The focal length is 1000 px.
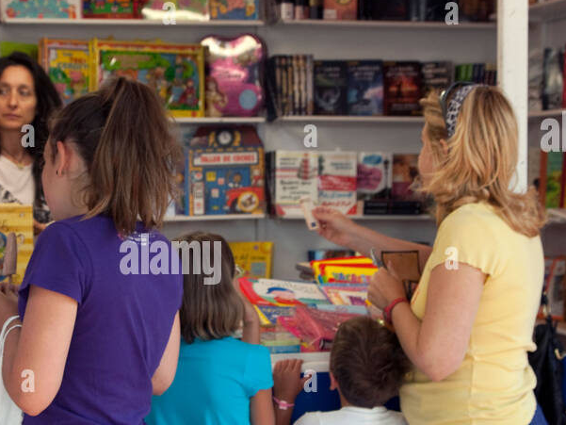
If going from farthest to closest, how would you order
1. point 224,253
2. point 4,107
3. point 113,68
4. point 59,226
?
point 113,68 → point 4,107 → point 224,253 → point 59,226

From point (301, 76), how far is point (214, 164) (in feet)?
2.05

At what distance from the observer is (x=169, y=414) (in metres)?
2.06

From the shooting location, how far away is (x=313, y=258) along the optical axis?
5135 mm

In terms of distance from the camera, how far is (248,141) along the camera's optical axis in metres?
5.19

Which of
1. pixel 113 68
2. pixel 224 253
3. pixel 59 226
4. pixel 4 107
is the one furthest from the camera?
pixel 113 68

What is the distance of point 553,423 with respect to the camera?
91.0 inches

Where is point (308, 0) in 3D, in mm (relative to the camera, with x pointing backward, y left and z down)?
(-5190, -119, -1058)

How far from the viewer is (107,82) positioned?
174 centimetres

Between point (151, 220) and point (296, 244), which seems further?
point (296, 244)

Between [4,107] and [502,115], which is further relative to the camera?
[4,107]

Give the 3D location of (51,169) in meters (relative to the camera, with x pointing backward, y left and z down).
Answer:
(-1.70, 0.40, -0.08)

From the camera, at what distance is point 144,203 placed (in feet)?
5.45

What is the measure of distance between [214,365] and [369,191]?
3.44 metres

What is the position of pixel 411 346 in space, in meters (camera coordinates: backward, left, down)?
(-2.08, -0.26, 0.28)

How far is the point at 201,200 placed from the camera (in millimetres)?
5094

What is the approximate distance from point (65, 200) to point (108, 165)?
4.2 inches

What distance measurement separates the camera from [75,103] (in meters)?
1.71

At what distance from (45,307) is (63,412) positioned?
0.19m

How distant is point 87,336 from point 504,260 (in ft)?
2.92

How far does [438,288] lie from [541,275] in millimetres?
278

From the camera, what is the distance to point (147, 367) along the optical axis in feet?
5.51

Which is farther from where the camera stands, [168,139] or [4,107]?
[4,107]
